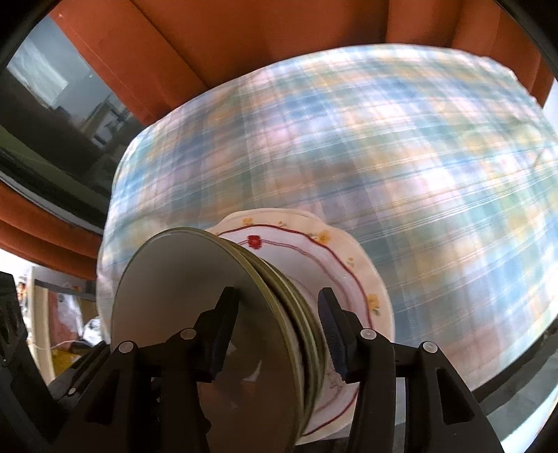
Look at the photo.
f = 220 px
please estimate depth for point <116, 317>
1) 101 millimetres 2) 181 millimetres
1)
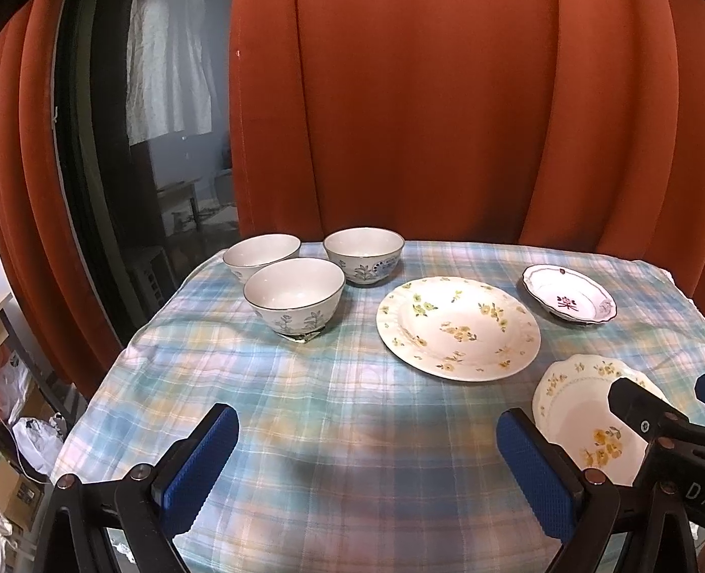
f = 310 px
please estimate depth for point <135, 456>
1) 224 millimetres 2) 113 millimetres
1)
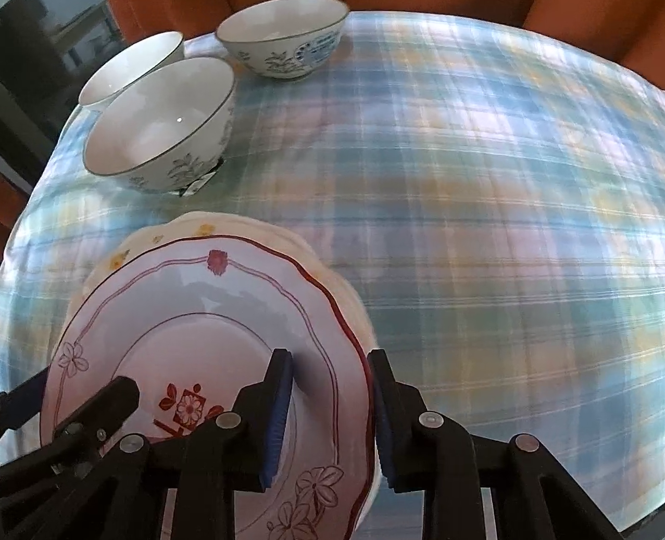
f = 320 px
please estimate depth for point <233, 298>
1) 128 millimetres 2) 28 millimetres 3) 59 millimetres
1)
